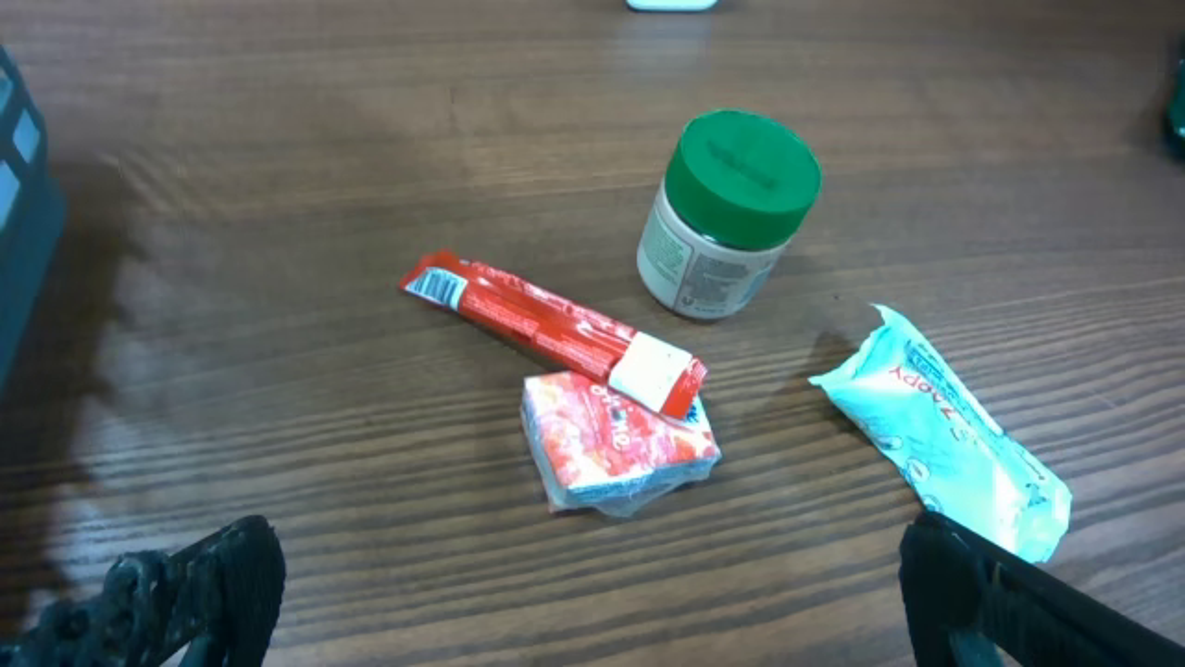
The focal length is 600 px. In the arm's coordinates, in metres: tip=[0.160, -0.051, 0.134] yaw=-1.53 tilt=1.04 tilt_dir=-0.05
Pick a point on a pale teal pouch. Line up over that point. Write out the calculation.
Pale teal pouch: pixel (969, 469)
Spot straight below the gripper: (523, 647)
Error right in the image ≈ 0.195 m
Error up in the image ≈ 0.074 m
Image right, in the arm's axes = (cos(yaw), sin(yaw)) = (cos(-1.53), sin(-1.53)) = (0.041, -0.999)
Image up, in the arm's axes = (-sin(yaw), cos(yaw)) = (0.999, 0.041)
Move = error right * image right + error up * image up = 0.195 * (0.041, -0.999) + 0.074 * (0.999, 0.041) = (0.082, -0.192) m
New position = tip + move = (0.160, -0.051) + (0.082, -0.192) = (0.242, -0.243) m
Length of the move = sqrt(0.082^2 + (-0.192)^2) = 0.209 m
Lined up before the move (within 0.02 m)? 0.209 >= 0.02, so no
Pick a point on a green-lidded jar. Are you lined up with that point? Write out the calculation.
Green-lidded jar: pixel (737, 191)
Spot straight below the gripper: (523, 647)
Error right in the image ≈ 0.072 m
Error up in the image ≈ 0.164 m
Image right, in the arm's axes = (cos(yaw), sin(yaw)) = (cos(-1.53), sin(-1.53)) = (0.041, -0.999)
Image up, in the arm's axes = (-sin(yaw), cos(yaw)) = (0.999, 0.041)
Move = error right * image right + error up * image up = 0.072 * (0.041, -0.999) + 0.164 * (0.999, 0.041) = (0.167, -0.065) m
New position = tip + move = (0.160, -0.051) + (0.167, -0.065) = (0.327, -0.116) m
Length of the move = sqrt(0.167^2 + (-0.065)^2) = 0.179 m
Lined up (within 0.02 m)? 0.179 >= 0.02, so no
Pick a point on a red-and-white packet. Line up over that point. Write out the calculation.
Red-and-white packet: pixel (619, 354)
Spot straight below the gripper: (523, 647)
Error right in the image ≈ 0.030 m
Error up in the image ≈ 0.107 m
Image right, in the arm's axes = (cos(yaw), sin(yaw)) = (cos(-1.53), sin(-1.53)) = (0.041, -0.999)
Image up, in the arm's axes = (-sin(yaw), cos(yaw)) = (0.999, 0.041)
Move = error right * image right + error up * image up = 0.030 * (0.041, -0.999) + 0.107 * (0.999, 0.041) = (0.108, -0.026) m
New position = tip + move = (0.160, -0.051) + (0.108, -0.026) = (0.268, -0.077) m
Length of the move = sqrt(0.108^2 + (-0.026)^2) = 0.111 m
Lined up before the move (within 0.02 m)? 0.111 >= 0.02, so no
